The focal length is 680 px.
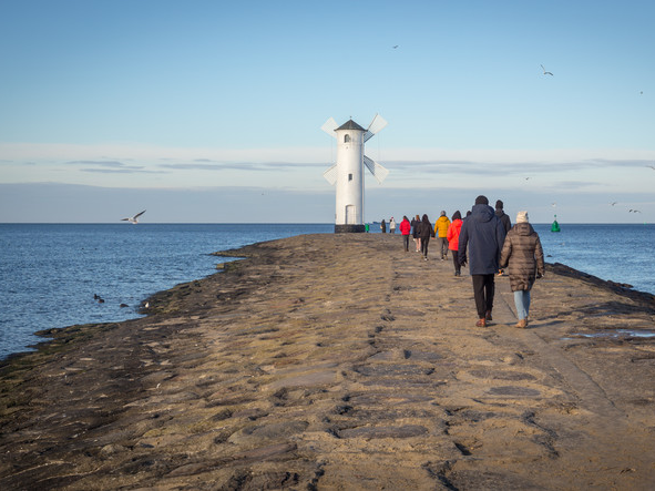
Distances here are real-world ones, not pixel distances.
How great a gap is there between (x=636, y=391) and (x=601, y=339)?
3.11 m

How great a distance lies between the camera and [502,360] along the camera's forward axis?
27.6ft

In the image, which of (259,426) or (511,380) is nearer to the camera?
(259,426)

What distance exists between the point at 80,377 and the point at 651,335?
933cm

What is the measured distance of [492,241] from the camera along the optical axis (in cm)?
1141

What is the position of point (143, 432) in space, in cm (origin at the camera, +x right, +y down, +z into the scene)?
(-185, 189, 694)

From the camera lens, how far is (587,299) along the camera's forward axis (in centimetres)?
1490

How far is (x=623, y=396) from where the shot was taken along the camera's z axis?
6.77 metres

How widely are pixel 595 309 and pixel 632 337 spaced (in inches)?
134

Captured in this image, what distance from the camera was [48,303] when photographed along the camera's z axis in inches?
1082

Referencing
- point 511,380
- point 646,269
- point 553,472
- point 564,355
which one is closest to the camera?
point 553,472

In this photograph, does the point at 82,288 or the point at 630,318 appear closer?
the point at 630,318

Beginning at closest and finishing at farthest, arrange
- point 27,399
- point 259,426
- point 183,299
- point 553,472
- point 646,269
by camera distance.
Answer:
1. point 553,472
2. point 259,426
3. point 27,399
4. point 183,299
5. point 646,269

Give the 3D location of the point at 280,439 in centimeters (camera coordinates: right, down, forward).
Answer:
(-39, 163, 574)

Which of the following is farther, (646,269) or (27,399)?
(646,269)

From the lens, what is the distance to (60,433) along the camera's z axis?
8123 millimetres

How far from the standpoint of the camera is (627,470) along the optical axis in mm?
4655

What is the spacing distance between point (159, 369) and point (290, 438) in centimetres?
605

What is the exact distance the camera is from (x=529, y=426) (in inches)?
225

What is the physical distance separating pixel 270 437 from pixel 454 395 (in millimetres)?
2014

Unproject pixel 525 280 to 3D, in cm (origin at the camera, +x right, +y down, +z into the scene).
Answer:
(320, 57, 1081)

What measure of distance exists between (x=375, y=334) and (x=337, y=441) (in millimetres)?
5025

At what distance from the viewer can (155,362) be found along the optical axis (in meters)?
12.0
